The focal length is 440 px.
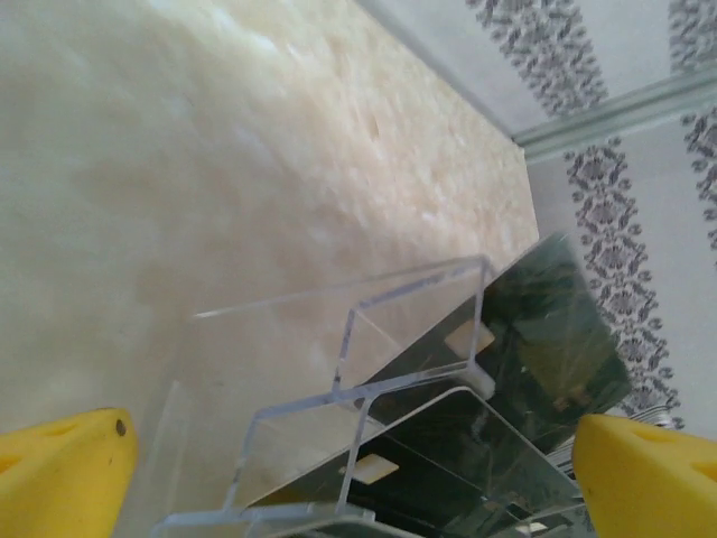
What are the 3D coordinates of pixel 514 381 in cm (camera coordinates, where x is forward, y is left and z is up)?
(10.9, -4.1, -2.7)

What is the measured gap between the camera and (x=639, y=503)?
0.075 metres

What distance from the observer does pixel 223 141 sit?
0.168 meters

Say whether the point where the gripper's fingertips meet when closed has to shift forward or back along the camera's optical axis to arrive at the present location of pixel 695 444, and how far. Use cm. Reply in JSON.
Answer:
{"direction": "back", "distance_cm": 1.8}

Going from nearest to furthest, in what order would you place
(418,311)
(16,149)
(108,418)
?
1. (108,418)
2. (16,149)
3. (418,311)

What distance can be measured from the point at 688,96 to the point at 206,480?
0.641m

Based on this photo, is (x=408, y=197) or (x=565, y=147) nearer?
(x=408, y=197)

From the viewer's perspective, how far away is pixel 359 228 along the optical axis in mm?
231

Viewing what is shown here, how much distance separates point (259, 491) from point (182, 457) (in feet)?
0.112

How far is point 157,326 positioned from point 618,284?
58.0 cm

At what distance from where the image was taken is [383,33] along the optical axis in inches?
11.74

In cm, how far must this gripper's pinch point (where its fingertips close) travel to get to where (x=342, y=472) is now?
1.0

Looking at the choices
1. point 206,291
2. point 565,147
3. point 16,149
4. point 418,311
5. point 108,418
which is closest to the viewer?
point 108,418

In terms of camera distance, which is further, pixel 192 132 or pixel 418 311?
pixel 418 311

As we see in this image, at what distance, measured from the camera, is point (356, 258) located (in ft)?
0.738

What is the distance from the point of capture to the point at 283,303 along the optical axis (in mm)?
178

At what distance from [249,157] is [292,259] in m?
0.045

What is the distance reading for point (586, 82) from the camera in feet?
1.630

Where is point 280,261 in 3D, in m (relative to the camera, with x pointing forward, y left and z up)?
(0.181, 0.029, 0.005)

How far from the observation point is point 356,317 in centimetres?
21.6

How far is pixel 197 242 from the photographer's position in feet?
0.494

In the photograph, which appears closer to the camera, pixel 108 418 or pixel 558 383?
pixel 108 418

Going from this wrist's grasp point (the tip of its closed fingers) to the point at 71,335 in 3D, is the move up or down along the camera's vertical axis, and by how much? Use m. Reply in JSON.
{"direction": "up", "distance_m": 0.018}

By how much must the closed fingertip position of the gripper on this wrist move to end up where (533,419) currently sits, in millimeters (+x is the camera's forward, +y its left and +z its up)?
(23, -48, -5)

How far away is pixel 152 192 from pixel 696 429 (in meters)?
0.618

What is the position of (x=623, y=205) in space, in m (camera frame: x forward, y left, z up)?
(0.560, -0.349, 0.086)

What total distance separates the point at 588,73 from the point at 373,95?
0.340 meters
